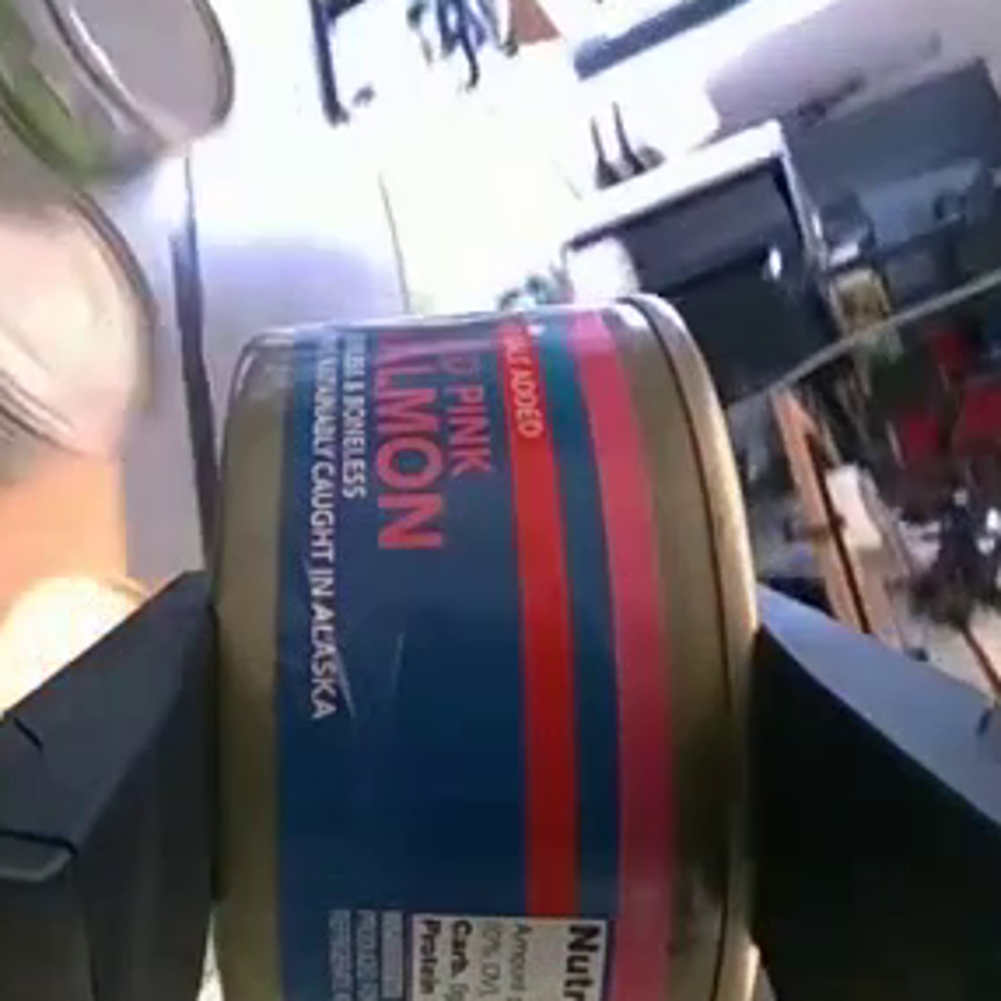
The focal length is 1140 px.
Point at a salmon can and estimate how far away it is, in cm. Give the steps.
Pixel: (481, 684)
Edge pixels: (222, 675), (750, 675)
Apparent span = 750 - 222 = 528 px
Real span ≈ 4.1 cm
Depth = focal length * real span / apparent span = 1140 * 4.1 / 528 = 8.9 cm
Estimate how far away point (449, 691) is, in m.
0.092
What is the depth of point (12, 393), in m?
0.283
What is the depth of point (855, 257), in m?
3.331
